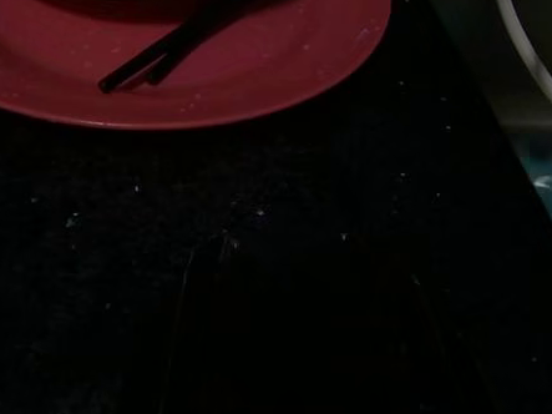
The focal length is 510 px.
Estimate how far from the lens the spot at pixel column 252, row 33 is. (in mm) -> The spot at pixel column 252, row 33 is at a depth of 223mm.
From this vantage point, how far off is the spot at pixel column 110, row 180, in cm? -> Along the camera's viewing axis, the spot at pixel column 110, row 180 is 17.3cm out.
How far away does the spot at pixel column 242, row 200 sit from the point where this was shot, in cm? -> The range from the camera to the spot at pixel column 242, row 200 is 17.6cm.
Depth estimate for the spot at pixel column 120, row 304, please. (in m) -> The spot at pixel column 120, row 304 has a depth from the camera of 0.147m.
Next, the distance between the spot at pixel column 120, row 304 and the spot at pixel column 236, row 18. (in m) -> The estimated distance from the spot at pixel column 236, row 18 to the spot at pixel column 120, row 304 is 0.142m.
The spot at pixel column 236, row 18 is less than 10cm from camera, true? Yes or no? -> no
